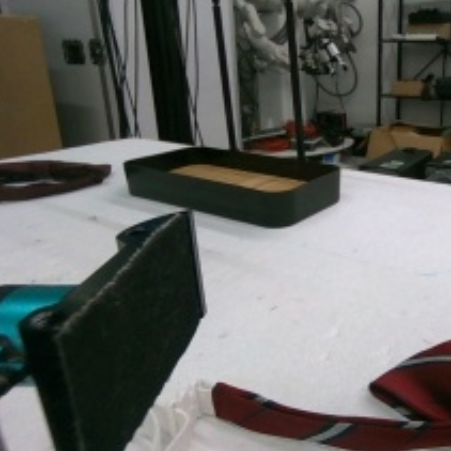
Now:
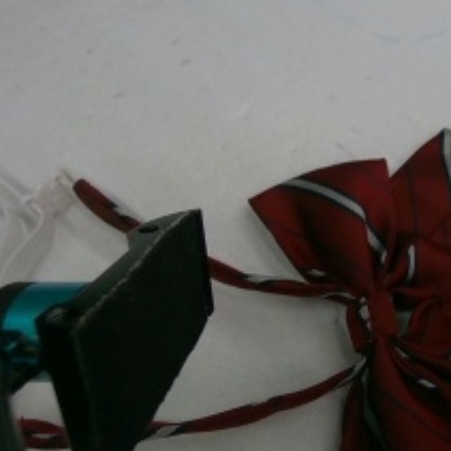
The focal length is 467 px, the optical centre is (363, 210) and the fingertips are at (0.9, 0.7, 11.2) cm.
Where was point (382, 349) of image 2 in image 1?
out of view
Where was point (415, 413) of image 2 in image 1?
out of view
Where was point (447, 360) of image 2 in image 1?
out of view
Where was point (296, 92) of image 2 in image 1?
[372, 314]
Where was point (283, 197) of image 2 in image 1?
[402, 375]
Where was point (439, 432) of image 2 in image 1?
out of view
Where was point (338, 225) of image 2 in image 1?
out of view
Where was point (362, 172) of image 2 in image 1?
out of view
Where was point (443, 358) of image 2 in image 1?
out of view
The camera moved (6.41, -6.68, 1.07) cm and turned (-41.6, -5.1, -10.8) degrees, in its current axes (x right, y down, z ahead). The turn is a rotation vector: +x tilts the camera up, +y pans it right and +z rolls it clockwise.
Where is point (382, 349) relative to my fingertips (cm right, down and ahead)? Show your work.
Match in image 1: out of view, so can't triangulate
Depth ≈ 14.4 cm
Right of the camera = (x - centre x) * depth / focal length = (382 - 363) * 14.4 / 467 = 0.6 cm
Down from the camera = (y - centre y) * depth / focal length = (349 - 210) * 14.4 / 467 = 4.3 cm
Offset = (right, down, depth) - fingertips = (0.6, 4.3, 14.4) - (0.9, 0.7, 11.2) = (-0.3, 3.6, 3.2) cm
If I closed now, would that point be between the fingertips? no
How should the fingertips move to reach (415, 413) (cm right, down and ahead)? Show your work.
Match in image 1: out of view, so can't triangulate
Depth ≈ 13.5 cm
Right of the camera = (x - centre x) * depth / focal length = (415 - 363) * 13.5 / 467 = 1.5 cm
Down from the camera = (y - centre y) * depth / focal length = (413 - 210) * 13.5 / 467 = 5.9 cm
Offset = (right, down, depth) - fingertips = (1.5, 5.9, 13.5) - (0.9, 0.7, 11.2) = (0.6, 5.2, 2.3) cm
If I closed now, would that point be between the fingertips? no
